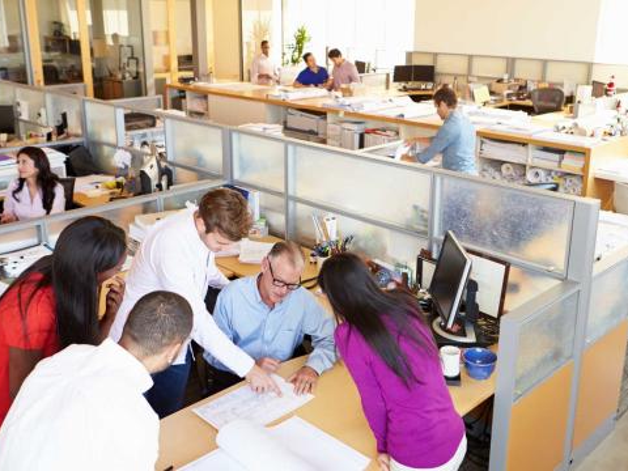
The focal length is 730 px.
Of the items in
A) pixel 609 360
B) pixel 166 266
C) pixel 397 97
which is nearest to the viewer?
pixel 166 266

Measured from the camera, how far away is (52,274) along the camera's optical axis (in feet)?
7.05

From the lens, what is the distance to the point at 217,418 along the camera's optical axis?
2522 millimetres

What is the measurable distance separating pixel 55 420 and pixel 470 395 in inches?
64.2

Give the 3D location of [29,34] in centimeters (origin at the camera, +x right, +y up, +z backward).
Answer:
(-393, 278, -1013)

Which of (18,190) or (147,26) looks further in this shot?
(147,26)

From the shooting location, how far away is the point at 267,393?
269cm

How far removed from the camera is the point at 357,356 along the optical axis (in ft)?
7.09

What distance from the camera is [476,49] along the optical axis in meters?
11.9

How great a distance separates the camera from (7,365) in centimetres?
217

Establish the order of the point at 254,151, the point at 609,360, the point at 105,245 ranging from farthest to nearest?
the point at 254,151, the point at 609,360, the point at 105,245

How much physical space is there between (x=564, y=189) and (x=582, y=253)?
3.80 metres

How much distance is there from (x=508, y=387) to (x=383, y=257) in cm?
120

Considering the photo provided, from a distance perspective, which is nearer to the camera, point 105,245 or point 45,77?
point 105,245

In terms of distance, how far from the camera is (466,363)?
284 centimetres

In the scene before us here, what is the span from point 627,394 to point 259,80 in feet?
24.2

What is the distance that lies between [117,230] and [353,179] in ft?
5.60

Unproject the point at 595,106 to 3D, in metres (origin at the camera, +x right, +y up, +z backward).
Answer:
(2.94, 1.34, -7.48)

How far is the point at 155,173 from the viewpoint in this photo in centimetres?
461

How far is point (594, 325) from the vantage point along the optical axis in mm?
3157

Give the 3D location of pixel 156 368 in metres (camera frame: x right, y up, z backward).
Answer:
(-0.39, -0.33, -1.80)

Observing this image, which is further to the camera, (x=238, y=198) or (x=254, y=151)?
(x=254, y=151)

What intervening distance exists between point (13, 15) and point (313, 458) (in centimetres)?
952
